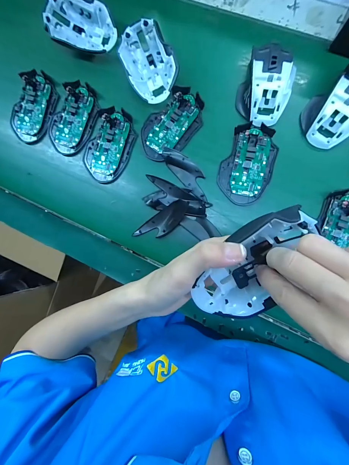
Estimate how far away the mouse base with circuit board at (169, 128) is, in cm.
33.7
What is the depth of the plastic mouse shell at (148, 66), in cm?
33.3
